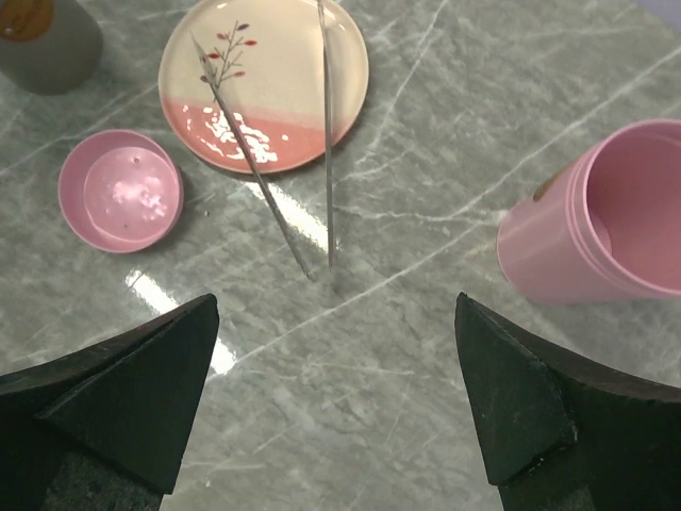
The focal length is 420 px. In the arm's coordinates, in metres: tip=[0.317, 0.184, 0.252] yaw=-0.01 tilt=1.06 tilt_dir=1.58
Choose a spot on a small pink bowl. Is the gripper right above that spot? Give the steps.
Small pink bowl: pixel (119, 192)
Spot straight below the gripper: (354, 320)
Gap right in the picture ≈ -0.227 m
Gap up in the picture ≈ 0.121 m
Picture right, in the arm's axes = (cos(yaw), sin(yaw)) = (cos(-0.01), sin(-0.01)) = (1.000, -0.010)
Picture up, in the arm's axes = (-sin(yaw), cos(yaw)) = (0.010, 1.000)
Move = gap right · picture right + gap up · picture up = -0.227 · (1.000, -0.010) + 0.121 · (0.010, 1.000) = (-0.226, 0.123) m
Goal = tip + move = (0.317, 0.184) + (-0.226, 0.123) = (0.091, 0.307) m
Length of the move = √((-0.226)² + 0.123²) = 0.257 m
Lined up (within 0.02 m)? 0.257 ≥ 0.02, so no
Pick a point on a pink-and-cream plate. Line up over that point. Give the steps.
Pink-and-cream plate: pixel (287, 85)
Spot straight below the gripper: (354, 320)
Gap right in the picture ≈ -0.066 m
Gap up in the picture ≈ 0.230 m
Picture right, in the arm's axes = (cos(yaw), sin(yaw)) = (cos(-0.01), sin(-0.01)) = (1.000, -0.010)
Picture up, in the arm's axes = (-sin(yaw), cos(yaw)) = (0.010, 1.000)
Move = gap right · picture right + gap up · picture up = -0.066 · (1.000, -0.010) + 0.230 · (0.010, 1.000) = (-0.064, 0.231) m
Goal = tip + move = (0.317, 0.184) + (-0.064, 0.231) = (0.253, 0.415) m
Length of the move = √((-0.064)² + 0.231²) = 0.240 m
Lined up before the move (within 0.02 m)? 0.240 ≥ 0.02, so no
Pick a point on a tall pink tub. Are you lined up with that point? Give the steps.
Tall pink tub: pixel (607, 217)
Spot straight below the gripper: (354, 320)
Gap right in the picture ≈ 0.230 m
Gap up in the picture ≈ 0.092 m
Picture right, in the arm's axes = (cos(yaw), sin(yaw)) = (cos(-0.01), sin(-0.01)) = (1.000, -0.010)
Picture up, in the arm's axes = (-sin(yaw), cos(yaw)) = (0.010, 1.000)
Move = gap right · picture right + gap up · picture up = 0.230 · (1.000, -0.010) + 0.092 · (0.010, 1.000) = (0.231, 0.090) m
Goal = tip + move = (0.317, 0.184) + (0.231, 0.090) = (0.548, 0.274) m
Length of the move = √(0.231² + 0.090²) = 0.248 m
Lined up (within 0.02 m)? 0.248 ≥ 0.02, so no
